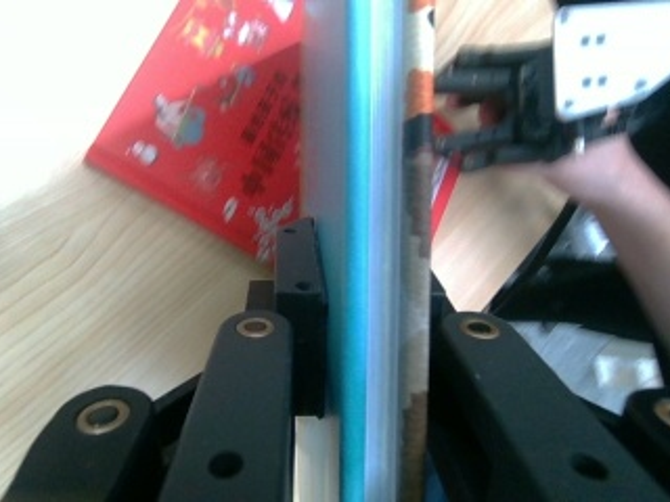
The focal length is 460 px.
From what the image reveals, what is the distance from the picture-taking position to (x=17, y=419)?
0.22 m

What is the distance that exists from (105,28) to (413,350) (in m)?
0.27

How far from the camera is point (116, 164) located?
0.24 metres

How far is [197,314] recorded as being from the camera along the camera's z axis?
27.8 centimetres

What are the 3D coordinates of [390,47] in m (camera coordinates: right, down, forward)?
(0.008, -0.028, 0.064)

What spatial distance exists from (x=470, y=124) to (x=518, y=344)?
355 mm

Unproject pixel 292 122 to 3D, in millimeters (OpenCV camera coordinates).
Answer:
(-29, -85, 299)

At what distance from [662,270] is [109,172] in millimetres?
387

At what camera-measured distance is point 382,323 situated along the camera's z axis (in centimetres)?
6.6

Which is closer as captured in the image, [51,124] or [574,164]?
[51,124]

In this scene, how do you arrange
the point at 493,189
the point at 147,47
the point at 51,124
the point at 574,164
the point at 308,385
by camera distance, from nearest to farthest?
1. the point at 308,385
2. the point at 51,124
3. the point at 147,47
4. the point at 574,164
5. the point at 493,189

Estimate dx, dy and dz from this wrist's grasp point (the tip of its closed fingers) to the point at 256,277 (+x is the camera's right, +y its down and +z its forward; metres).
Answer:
(-0.052, 0.015, 0.188)

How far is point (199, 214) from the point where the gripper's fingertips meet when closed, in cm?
17.5

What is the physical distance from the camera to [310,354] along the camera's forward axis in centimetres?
8.4

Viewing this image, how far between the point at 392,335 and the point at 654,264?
370 millimetres

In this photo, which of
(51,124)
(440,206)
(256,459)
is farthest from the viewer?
(440,206)

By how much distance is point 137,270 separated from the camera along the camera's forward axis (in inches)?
10.10

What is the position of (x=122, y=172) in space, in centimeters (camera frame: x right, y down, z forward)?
(-11.7, -4.3, 24.1)

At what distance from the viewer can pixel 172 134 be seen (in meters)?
0.26

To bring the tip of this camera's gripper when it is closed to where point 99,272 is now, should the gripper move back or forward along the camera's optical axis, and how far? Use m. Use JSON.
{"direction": "forward", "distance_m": 0.133}

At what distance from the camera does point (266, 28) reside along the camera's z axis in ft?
0.94

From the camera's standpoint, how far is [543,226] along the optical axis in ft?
1.55

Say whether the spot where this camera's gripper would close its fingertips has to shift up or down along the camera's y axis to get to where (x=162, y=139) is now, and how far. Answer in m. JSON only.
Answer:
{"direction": "up", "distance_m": 0.066}

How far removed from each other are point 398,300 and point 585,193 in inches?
12.91

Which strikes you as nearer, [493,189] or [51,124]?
[51,124]

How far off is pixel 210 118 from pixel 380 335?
0.778 ft

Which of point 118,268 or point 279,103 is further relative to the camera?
point 279,103
